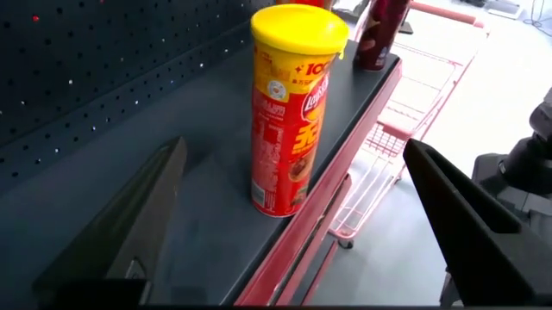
Along the viewing direction, how far away is the point at (528,236) (meters)? 0.08 metres
How far is the point at (216,120) from me, looking through this camera (meters)? 0.45 metres
Give the depth of the point at (49,133) relative to the camera. Answer in meters. 0.35 metres
Which object has the greater depth, the point at (535,71) or the point at (374,262)? the point at (535,71)
